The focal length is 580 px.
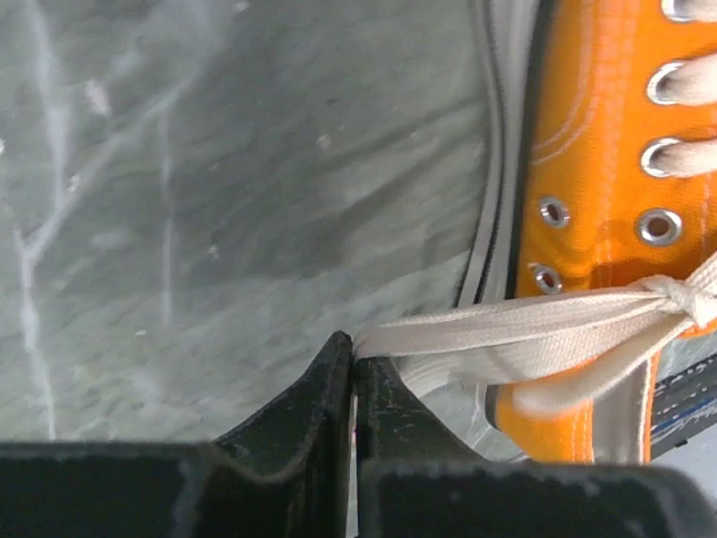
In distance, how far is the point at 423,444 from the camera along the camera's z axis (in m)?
0.078

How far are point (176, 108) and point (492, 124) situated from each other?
8.3 centimetres

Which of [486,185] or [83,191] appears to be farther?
[486,185]

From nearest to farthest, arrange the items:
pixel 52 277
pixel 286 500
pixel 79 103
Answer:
pixel 286 500 → pixel 79 103 → pixel 52 277

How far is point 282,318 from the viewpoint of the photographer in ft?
0.551

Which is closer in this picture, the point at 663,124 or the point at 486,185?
the point at 663,124

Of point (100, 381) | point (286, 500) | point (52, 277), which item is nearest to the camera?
point (286, 500)

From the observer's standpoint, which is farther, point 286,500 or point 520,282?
point 520,282

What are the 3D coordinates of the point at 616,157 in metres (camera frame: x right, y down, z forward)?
(0.054, -0.023, 0.118)

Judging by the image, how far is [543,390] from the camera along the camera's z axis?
0.146 metres

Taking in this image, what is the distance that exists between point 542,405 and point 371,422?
77 mm

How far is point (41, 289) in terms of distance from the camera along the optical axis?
13.0 centimetres

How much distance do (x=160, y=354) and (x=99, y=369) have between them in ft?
0.050

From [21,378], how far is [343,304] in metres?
0.086

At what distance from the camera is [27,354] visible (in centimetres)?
14.0

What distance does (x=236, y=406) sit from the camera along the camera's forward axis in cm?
18.4

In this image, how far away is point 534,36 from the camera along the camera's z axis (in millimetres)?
120

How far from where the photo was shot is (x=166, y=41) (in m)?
0.109

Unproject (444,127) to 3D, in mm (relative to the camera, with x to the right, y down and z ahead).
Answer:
(23, -37, 149)

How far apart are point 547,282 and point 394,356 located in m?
0.044

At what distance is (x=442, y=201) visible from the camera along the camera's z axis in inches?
6.51

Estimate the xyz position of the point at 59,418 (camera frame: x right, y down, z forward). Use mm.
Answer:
(-80, 40, 157)

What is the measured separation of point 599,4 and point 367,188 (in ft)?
0.224
